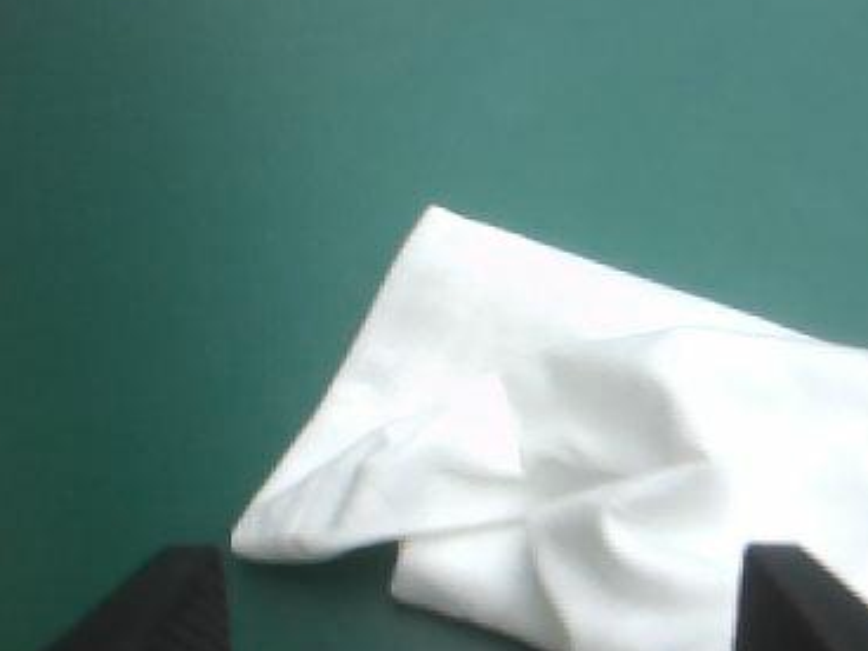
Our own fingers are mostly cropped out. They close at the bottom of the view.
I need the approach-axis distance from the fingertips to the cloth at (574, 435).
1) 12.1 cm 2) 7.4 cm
1)
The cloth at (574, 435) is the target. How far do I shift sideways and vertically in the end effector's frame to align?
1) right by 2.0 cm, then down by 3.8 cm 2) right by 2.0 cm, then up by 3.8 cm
1)
